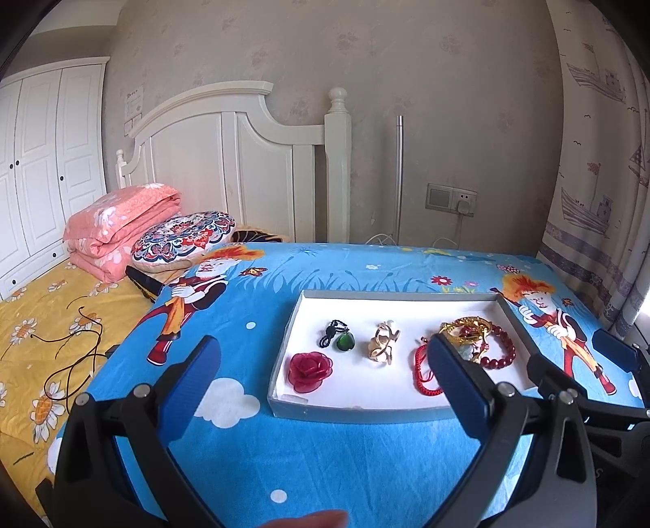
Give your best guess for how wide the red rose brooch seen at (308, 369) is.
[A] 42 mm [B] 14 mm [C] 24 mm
A

